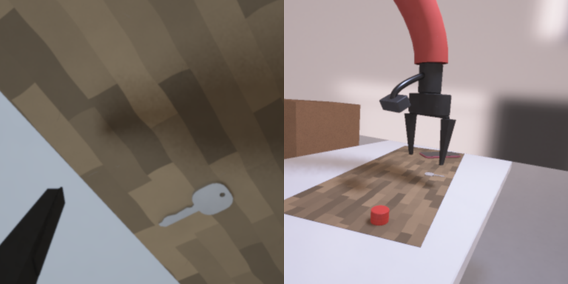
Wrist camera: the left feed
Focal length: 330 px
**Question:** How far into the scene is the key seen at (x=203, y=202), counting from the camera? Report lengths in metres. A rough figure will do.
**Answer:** 0.23

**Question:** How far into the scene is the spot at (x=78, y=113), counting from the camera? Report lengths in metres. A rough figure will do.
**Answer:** 0.20

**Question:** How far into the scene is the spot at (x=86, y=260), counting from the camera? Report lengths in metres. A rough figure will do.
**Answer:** 0.27

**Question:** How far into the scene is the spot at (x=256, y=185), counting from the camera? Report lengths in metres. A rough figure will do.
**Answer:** 0.22

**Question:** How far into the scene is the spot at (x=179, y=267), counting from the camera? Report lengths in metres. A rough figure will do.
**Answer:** 0.27

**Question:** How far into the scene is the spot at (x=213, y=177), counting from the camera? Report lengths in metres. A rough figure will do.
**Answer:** 0.22

